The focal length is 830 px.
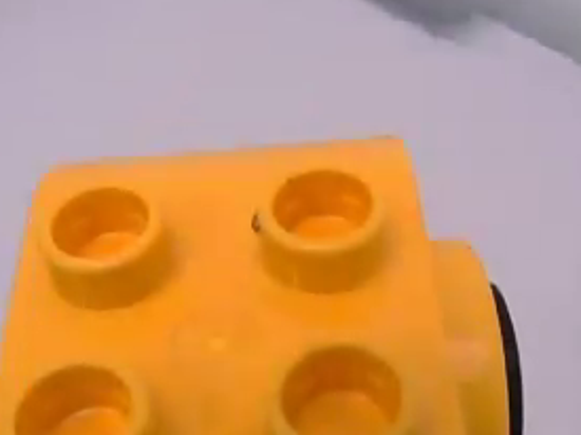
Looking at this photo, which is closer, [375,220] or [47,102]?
[375,220]

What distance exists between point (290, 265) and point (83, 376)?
0.021 metres

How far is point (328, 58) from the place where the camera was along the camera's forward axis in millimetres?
385

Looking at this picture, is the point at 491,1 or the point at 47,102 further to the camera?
the point at 491,1

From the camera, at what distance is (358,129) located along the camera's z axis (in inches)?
13.95

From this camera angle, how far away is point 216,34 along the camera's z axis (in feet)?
1.282

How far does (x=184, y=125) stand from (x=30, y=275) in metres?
0.274

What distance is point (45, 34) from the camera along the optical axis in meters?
0.384

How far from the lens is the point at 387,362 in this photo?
6.6 centimetres

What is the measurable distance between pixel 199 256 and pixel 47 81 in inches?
12.08

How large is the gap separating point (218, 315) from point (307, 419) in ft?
0.044

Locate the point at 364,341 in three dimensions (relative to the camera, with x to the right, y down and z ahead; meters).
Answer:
(0.006, 0.010, 0.068)

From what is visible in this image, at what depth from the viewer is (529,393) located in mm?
275

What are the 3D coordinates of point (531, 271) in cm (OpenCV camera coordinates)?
(8.9, 2.0, 31.0)

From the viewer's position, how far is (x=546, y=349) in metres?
0.287

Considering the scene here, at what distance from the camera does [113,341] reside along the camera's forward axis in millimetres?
73

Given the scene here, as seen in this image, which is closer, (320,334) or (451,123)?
(320,334)
